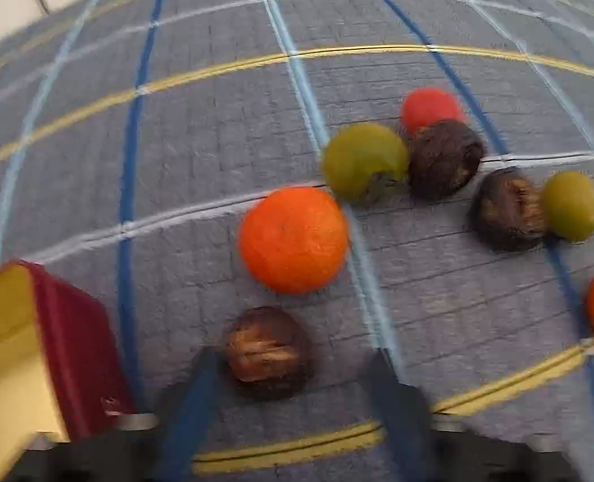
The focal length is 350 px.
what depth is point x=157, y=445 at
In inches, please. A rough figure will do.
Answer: Approximately 3 inches.
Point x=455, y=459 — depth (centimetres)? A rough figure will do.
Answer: The depth is 6 centimetres.
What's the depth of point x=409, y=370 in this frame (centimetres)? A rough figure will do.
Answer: Around 12 centimetres.
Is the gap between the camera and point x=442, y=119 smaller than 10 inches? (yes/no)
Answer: Yes.
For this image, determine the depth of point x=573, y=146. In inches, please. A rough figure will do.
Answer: Roughly 7 inches from the viewpoint.
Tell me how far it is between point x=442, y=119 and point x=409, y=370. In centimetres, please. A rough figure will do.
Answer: About 11 centimetres, straight-line.
